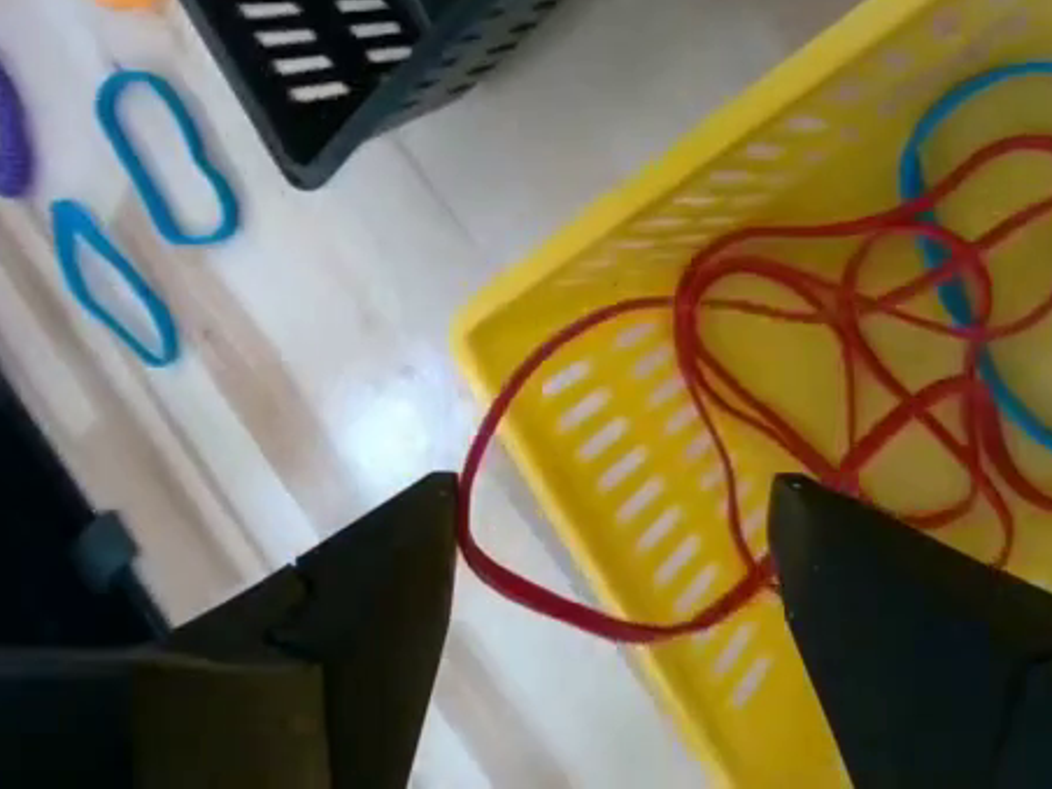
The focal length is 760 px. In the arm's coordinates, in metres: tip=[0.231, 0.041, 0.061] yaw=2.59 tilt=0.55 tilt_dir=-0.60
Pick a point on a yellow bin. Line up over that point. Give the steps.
Yellow bin: pixel (610, 438)
Where the gripper would land: (762, 367)
Gap right in the image ~ -0.019 m
Gap up in the image ~ -0.008 m
Image right, in the arm's axes = (cos(yaw), sin(yaw)) = (cos(2.59), sin(2.59)) = (-0.852, 0.524)
Image up, in the arm's axes = (-sin(yaw), cos(yaw)) = (-0.524, -0.852)
Move = gap right * image right + gap up * image up = -0.019 * (-0.852, 0.524) + (-0.008) * (-0.524, -0.852) = (0.020, -0.003) m
New position = tip + move = (0.231, 0.041) + (0.020, -0.003) = (0.251, 0.038) m
Length of the move = sqrt(0.020**2 + (-0.003)**2) = 0.02022 m
Lined up already (within 0.02 m)? 0.02022 >= 0.02, so no
